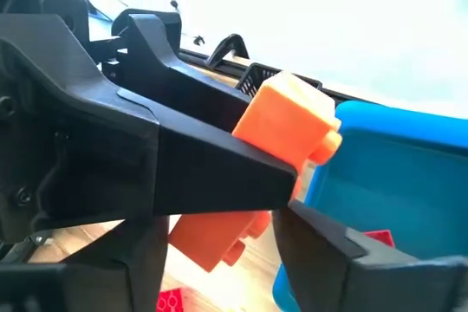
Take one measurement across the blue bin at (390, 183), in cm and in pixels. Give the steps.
Real span ≈ 14.4 cm
Edge pixels: (386, 228), (406, 111)
Span in pixels = √((406 − 386)² + (228 − 111)²) = 119 px
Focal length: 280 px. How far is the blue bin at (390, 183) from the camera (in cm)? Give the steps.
Distance from the camera = focal length × real span ÷ span in pixels = 280 × 14.4 ÷ 119 = 33.9 cm
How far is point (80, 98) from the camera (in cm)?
7.1
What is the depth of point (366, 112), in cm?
36.1
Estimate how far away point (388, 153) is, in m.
0.37
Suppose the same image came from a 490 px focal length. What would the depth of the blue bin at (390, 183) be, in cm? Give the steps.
Distance from the camera = focal length × real span ÷ span in pixels = 490 × 14.4 ÷ 119 = 59.3 cm
